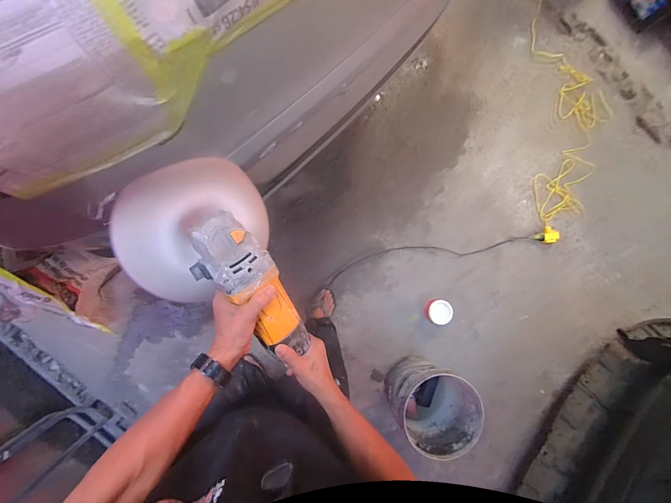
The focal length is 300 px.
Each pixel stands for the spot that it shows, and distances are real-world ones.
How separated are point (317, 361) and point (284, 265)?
0.757 m

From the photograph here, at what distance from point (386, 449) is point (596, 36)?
2.155 m

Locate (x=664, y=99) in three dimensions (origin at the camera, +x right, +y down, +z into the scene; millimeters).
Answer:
(1685, -780, 1562)

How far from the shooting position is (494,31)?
1.516 m

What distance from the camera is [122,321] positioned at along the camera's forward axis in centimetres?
119.2

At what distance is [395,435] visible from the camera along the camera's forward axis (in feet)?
4.372

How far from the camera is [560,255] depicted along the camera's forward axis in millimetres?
1519

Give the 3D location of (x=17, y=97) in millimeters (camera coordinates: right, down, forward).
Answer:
(-270, -131, 258)

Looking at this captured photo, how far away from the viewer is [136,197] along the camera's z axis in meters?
0.428

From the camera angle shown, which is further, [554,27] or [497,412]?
[554,27]

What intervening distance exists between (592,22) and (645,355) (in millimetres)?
1604

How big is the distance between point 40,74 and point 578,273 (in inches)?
76.98

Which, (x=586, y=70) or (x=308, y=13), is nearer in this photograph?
(x=308, y=13)

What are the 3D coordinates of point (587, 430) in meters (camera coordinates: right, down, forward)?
(0.996, 0.711, 1.207)

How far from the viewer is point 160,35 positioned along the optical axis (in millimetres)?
276

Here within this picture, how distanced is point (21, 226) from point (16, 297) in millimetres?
159

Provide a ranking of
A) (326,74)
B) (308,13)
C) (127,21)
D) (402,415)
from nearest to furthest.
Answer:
(127,21), (308,13), (326,74), (402,415)

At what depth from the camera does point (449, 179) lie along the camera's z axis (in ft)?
4.786

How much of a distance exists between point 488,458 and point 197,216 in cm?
158.3

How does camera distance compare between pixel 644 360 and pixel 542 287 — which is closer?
pixel 644 360

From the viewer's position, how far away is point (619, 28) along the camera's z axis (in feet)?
5.044

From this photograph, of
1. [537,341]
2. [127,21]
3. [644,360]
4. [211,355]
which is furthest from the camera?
[537,341]

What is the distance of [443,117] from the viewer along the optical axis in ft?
4.873
